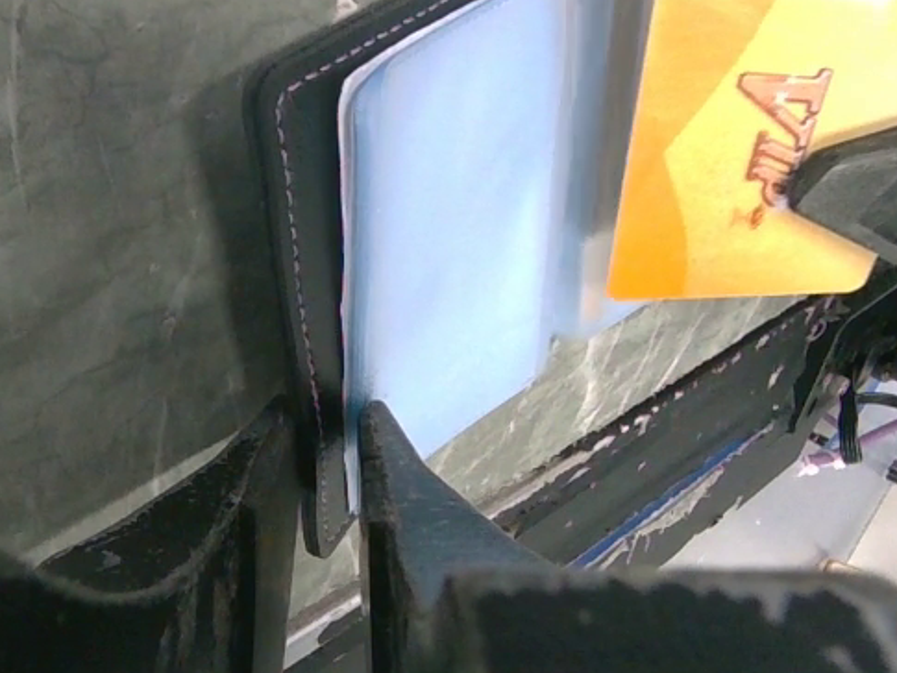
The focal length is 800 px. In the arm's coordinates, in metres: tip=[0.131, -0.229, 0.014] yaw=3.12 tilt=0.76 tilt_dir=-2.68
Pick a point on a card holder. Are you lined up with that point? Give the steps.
Card holder: at (294, 89)
Going straight down, the gripper lands at: (327, 410)
Gap right in the image ≈ -0.010 m
Gap up in the image ≈ 0.064 m
Image right, in the arm's axes = (cos(yaw), sin(yaw)) = (cos(3.12), sin(3.12)) = (-1.000, 0.022)
Image up, in the arm's axes = (-sin(yaw), cos(yaw)) = (-0.022, -1.000)
Move = gap right × image right + gap up × image up = -0.010 × (-1.000, 0.022) + 0.064 × (-0.022, -1.000) = (0.009, -0.064) m
Target = tip + move = (0.131, -0.229) + (0.009, -0.064) = (0.140, -0.293) m
Distance to move = √(0.009² + (-0.064)²) = 0.065 m
Lined up (within 0.02 m)? 0.065 ≥ 0.02, so no
